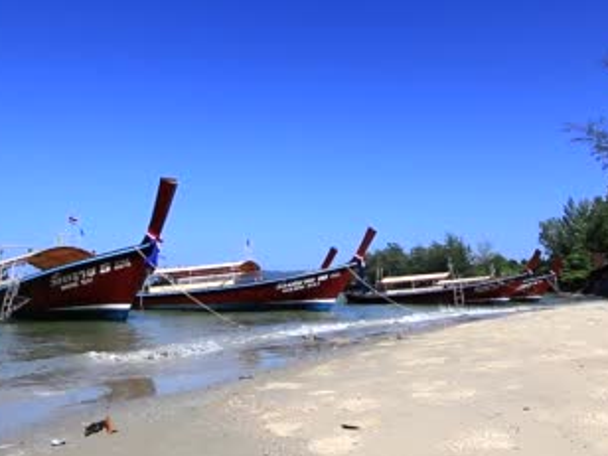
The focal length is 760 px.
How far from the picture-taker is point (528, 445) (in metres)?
4.50

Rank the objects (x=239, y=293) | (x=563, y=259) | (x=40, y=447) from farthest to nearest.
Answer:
(x=563, y=259) > (x=239, y=293) > (x=40, y=447)

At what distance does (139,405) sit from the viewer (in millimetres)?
7788

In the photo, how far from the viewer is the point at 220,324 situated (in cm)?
2490

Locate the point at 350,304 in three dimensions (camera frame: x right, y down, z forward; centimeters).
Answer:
(296, 484, 4762)

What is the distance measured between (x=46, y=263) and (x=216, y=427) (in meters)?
25.1

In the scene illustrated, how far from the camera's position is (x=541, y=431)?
4797 mm

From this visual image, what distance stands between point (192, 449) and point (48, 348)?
1191cm

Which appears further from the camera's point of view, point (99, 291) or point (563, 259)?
point (563, 259)

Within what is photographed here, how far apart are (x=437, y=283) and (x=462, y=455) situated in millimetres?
41103

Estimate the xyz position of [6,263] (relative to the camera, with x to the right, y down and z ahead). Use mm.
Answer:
(-11702, 1392, 30740)

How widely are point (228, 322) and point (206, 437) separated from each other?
66.6ft

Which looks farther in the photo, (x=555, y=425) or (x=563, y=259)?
(x=563, y=259)

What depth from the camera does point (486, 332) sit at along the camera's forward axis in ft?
44.1

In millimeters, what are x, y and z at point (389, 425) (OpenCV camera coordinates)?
(624, 1422, 5462)

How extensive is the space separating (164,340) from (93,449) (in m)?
12.5

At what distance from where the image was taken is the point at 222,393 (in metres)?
8.25

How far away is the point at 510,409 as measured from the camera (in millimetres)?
5581

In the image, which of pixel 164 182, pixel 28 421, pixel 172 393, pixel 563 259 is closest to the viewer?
pixel 28 421

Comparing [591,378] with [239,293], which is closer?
[591,378]

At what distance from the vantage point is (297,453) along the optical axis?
193 inches

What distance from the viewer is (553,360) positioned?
8.19 m

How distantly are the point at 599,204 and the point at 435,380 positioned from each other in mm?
44335
